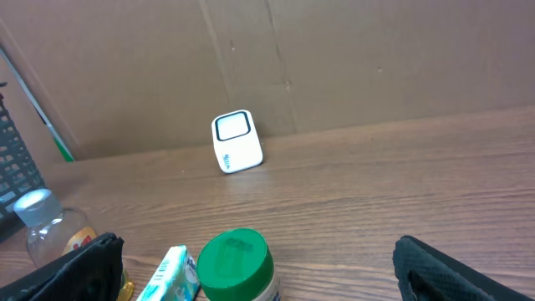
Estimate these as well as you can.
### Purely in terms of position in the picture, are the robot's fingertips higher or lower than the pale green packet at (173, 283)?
higher

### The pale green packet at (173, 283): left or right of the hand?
left

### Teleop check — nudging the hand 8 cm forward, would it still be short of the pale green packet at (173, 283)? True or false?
true

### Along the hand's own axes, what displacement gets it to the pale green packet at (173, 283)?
left 9.4 cm, down 16.8 cm, forward 12.1 cm

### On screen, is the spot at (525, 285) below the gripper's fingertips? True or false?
true

